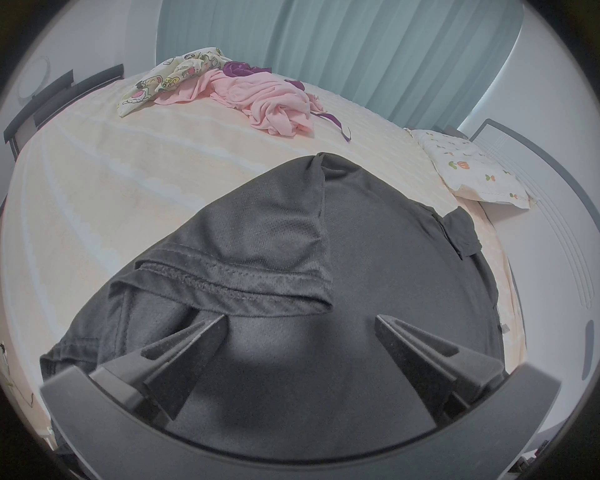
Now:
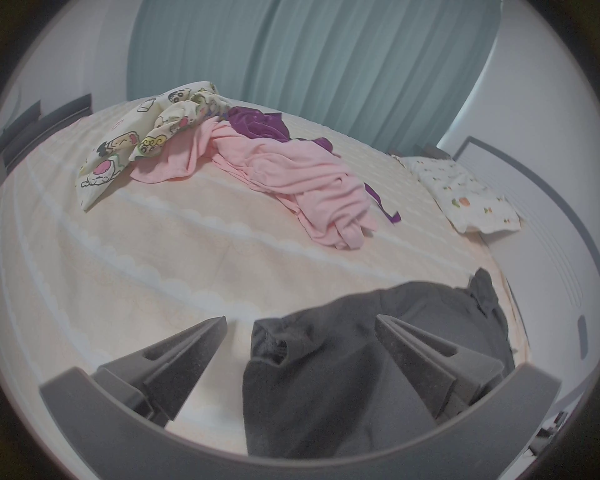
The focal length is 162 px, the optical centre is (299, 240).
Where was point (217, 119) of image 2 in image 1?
[216, 70]
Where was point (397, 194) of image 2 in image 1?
[377, 138]
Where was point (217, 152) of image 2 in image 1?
[214, 91]
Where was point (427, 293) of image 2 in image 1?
[348, 171]
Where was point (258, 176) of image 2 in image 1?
[231, 97]
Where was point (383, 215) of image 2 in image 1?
[340, 136]
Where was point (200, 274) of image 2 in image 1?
[172, 130]
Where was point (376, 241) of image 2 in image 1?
[315, 140]
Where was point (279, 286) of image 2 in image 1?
[211, 136]
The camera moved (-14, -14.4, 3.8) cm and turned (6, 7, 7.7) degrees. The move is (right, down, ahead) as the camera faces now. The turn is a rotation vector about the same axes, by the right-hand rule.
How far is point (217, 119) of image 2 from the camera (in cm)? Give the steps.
In image 1: (216, 70)
Lens distortion: too large to triangulate
Depth ≈ 21.5 cm
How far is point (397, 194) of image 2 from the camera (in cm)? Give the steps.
In image 1: (377, 138)
Lens distortion: too large to triangulate
Depth ≈ 40.7 cm
